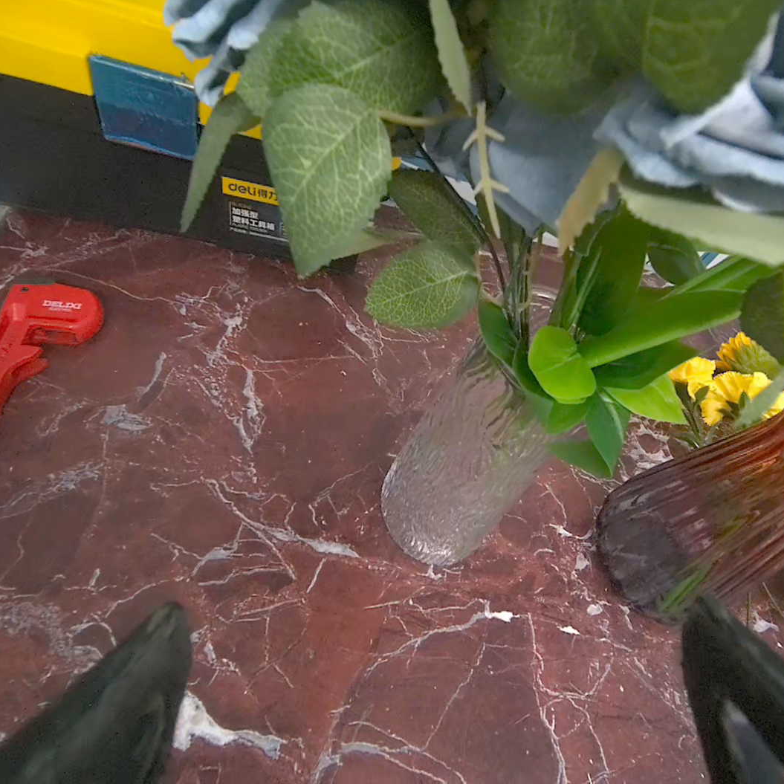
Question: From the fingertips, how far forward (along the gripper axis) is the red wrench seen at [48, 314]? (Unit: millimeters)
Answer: Approximately 263 mm.

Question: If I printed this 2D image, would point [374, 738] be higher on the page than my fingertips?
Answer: No.

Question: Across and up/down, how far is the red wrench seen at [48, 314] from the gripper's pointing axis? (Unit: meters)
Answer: 0.277 m left, 0.060 m down.

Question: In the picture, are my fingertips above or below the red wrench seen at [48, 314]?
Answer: Below.

